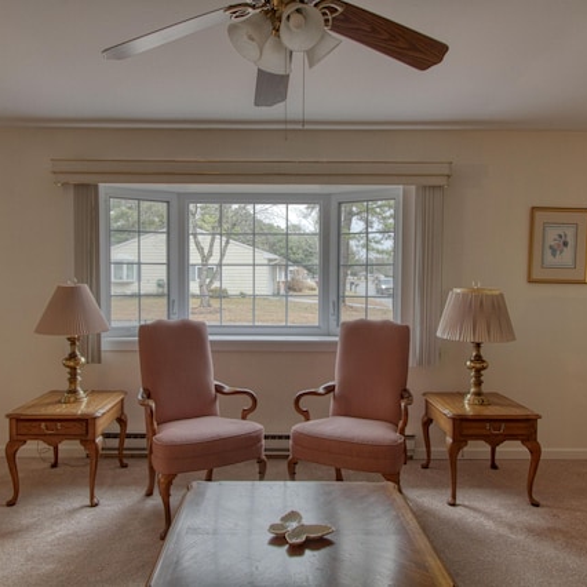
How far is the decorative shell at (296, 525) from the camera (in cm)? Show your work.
Endpoints: (267, 530), (334, 529)
Physical span: about 24.9 cm
Span in the image = sqrt((334 - 267)^2 + (530 - 529)^2) = 67 px
Focal length: about 460 px
Depth = focal length * physical span / span in the image = 460 * 24.9 / 67 = 171.0 cm
